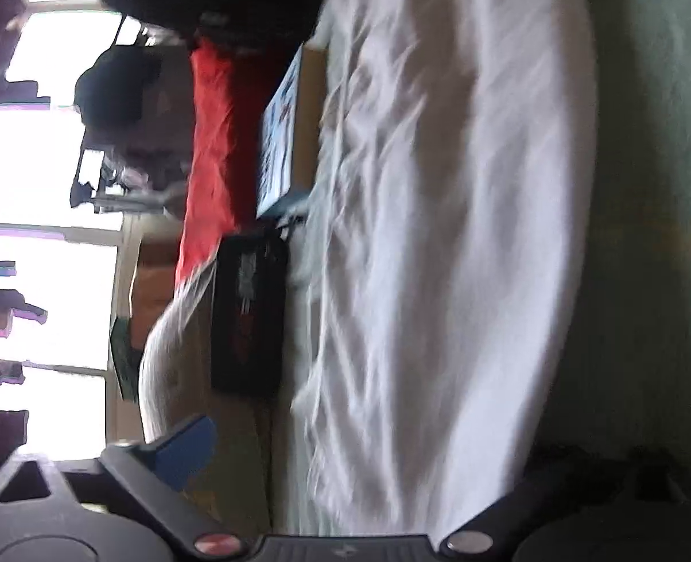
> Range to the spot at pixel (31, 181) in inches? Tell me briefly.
Maybe 80.3 in.
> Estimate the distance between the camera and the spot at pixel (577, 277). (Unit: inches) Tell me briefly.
Close to 3.7 in.
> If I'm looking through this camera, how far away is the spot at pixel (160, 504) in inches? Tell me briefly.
About 2.6 in from the camera.
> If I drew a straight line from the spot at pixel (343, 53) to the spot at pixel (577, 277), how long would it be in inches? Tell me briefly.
Roughly 13.1 in in a straight line.
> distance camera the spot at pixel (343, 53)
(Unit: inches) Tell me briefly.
It's 13.8 in away.
